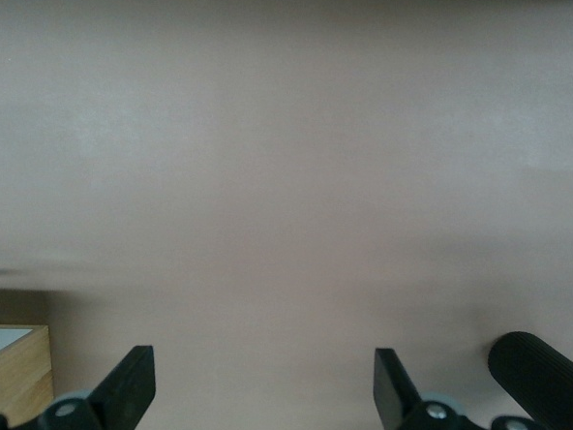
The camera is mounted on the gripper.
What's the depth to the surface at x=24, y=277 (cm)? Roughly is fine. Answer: ~59 centimeters
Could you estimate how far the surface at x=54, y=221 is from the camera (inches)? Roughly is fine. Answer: ~23 inches
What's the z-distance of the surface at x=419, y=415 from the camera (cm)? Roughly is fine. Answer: ~10 centimeters
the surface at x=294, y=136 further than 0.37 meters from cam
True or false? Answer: true
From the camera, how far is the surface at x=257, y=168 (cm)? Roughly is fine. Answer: ~56 centimeters
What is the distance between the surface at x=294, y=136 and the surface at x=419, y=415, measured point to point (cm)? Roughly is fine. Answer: ~49 centimeters
